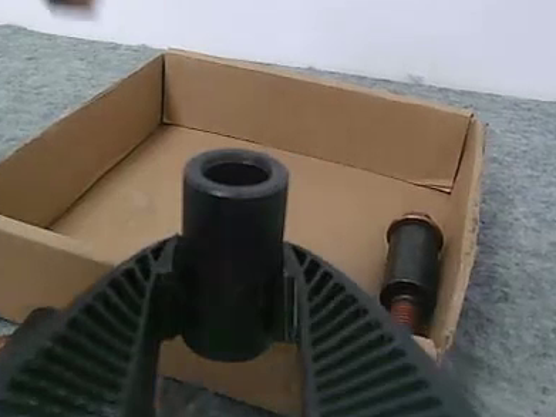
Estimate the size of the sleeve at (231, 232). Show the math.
Real size ≈ 3.8 cm
Endpoints: (226, 360), (235, 148)
Size in the image = √((235 − 226)² + (360 − 148)²) = 212 px
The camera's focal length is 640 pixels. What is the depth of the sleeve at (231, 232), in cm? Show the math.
Distance from the camera = focal length × real size ÷ size in the image = 640 × 3.8 ÷ 212 = 11.5 cm
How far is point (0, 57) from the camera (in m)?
0.423
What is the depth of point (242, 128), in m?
0.315
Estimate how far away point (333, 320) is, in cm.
9.9
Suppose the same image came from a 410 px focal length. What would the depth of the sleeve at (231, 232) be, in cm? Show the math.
Distance from the camera = focal length × real size ÷ size in the image = 410 × 3.8 ÷ 212 = 7.3 cm
